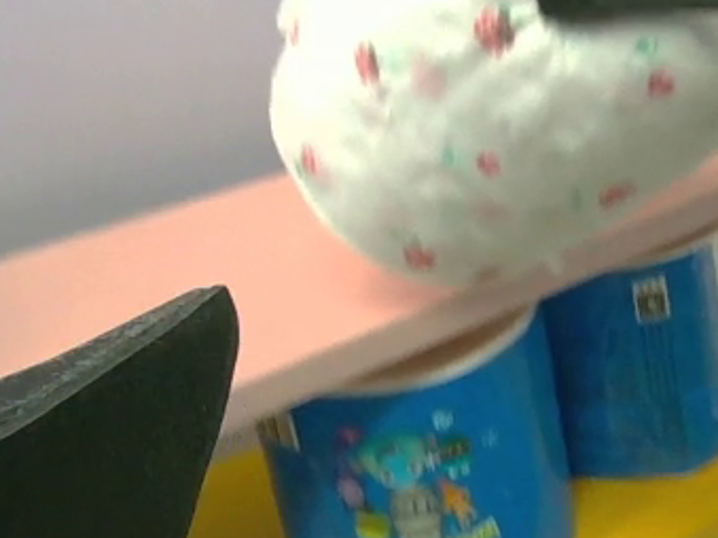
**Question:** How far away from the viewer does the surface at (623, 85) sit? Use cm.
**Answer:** roughly 18.2 cm

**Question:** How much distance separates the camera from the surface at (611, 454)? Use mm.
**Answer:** roughly 373 mm

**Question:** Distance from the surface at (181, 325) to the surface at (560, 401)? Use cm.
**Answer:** roughly 26.4 cm

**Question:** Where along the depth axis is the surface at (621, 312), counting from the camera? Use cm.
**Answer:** roughly 34.2 cm

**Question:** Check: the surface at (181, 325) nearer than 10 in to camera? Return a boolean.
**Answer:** true

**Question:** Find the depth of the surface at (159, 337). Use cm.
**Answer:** roughly 12.7 cm

